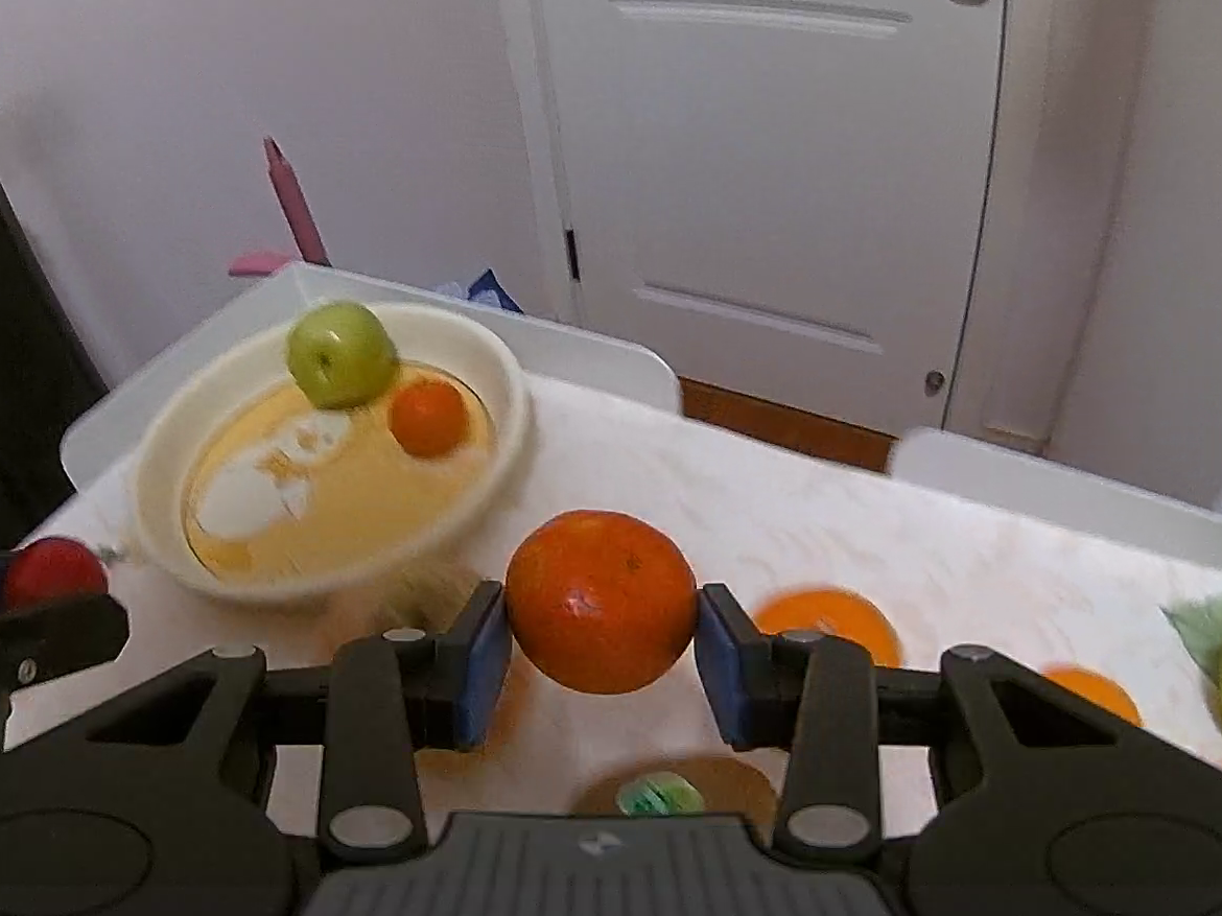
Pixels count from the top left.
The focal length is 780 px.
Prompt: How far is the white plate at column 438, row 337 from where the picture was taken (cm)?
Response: 40.6cm

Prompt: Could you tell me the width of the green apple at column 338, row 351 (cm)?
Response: 5.3cm

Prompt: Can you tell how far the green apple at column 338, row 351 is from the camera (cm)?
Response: 37.1cm

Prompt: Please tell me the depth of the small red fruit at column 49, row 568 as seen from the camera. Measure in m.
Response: 0.159m

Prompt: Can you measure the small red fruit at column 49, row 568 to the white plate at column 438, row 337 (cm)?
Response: 26.6cm

